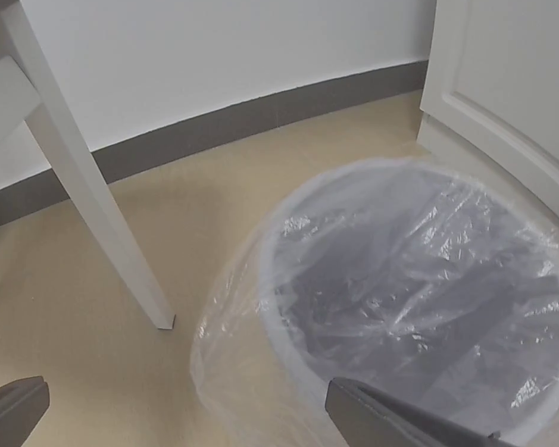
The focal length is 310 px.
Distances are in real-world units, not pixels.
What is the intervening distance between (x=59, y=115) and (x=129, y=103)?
17.20 inches

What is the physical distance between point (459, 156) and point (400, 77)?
0.35 meters

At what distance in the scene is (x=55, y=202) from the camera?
583mm

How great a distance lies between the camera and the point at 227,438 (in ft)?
1.03

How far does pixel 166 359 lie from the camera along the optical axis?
37.6 cm

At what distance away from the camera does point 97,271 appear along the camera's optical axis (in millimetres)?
470

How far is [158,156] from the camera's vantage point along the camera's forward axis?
0.65 metres

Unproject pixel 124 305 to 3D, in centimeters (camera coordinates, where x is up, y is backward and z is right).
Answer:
(-13.1, -42.8, -23.7)

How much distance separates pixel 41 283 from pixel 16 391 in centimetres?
52.9

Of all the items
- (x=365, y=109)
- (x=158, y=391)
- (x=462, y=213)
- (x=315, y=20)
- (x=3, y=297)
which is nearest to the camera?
(x=462, y=213)

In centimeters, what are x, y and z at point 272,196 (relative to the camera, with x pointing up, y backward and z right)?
(5.1, -59.7, -1.2)

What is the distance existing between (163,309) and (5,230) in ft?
1.69

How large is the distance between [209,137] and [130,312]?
1.442 ft

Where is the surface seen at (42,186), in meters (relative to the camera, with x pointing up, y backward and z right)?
(0.088, -0.541, -0.516)

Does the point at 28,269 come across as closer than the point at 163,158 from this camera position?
Yes

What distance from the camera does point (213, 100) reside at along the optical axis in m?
0.64

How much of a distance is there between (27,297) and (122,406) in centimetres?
29.1

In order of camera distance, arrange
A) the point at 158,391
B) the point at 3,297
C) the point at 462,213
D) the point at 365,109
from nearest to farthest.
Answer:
the point at 462,213 < the point at 158,391 < the point at 3,297 < the point at 365,109

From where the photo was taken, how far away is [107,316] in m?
0.41

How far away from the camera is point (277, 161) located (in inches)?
26.55

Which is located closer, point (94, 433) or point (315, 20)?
point (94, 433)

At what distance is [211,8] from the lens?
1.667 ft

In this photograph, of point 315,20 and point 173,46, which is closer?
point 173,46
